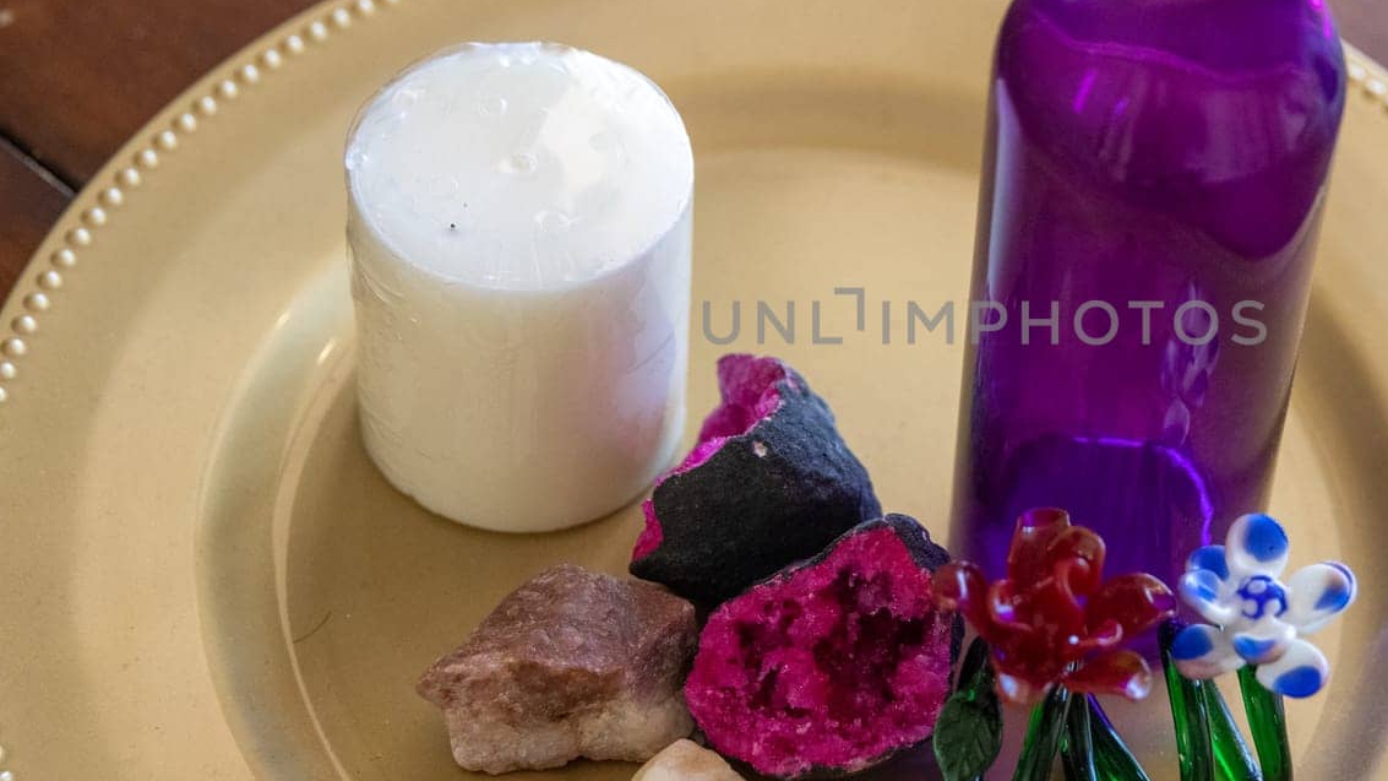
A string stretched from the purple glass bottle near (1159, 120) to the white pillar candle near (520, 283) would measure 139 mm.
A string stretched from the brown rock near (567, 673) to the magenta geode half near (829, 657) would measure 51 mm.
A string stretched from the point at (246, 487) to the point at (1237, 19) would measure 250 mm.
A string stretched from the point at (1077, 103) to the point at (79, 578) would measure 232 mm.
